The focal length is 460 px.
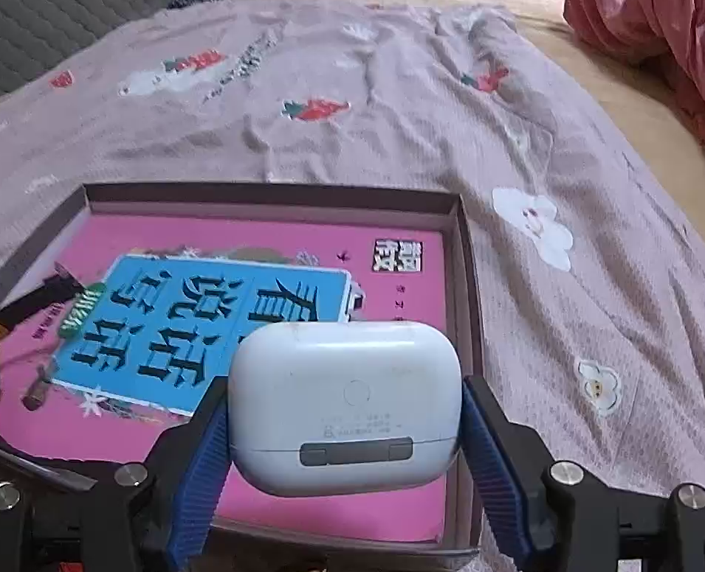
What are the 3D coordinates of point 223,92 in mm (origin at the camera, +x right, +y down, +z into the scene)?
(-158, -236, 502)

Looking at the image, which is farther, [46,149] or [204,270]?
[46,149]

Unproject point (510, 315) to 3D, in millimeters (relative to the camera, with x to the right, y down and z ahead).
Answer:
(95, 18, 260)

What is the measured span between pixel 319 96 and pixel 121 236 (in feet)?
0.946

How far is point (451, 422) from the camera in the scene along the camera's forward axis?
105 mm

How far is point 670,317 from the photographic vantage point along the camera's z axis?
239 mm

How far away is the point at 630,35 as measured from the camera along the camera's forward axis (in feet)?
1.978

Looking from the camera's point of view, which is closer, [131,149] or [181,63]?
[131,149]

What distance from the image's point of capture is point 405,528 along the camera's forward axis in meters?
0.162

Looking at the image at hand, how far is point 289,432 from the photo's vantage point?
98 mm

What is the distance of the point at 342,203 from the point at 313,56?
0.387 metres

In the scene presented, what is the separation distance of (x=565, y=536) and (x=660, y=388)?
204 millimetres

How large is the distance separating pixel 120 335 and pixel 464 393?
0.211m

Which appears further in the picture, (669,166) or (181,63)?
(181,63)

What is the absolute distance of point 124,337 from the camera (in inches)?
9.45

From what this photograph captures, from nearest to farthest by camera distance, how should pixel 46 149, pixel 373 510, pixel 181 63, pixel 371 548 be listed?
pixel 371 548
pixel 373 510
pixel 46 149
pixel 181 63

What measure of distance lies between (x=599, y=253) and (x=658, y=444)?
0.159 m

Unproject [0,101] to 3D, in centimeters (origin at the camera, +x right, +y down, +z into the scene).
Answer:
(-61.5, -31.5, 56.2)

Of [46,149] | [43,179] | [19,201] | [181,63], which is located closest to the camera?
[19,201]

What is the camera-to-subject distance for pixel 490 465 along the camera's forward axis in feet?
0.285

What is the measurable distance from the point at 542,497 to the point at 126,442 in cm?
19.1

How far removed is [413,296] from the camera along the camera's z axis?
26.2cm

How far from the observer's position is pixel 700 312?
24.4 centimetres
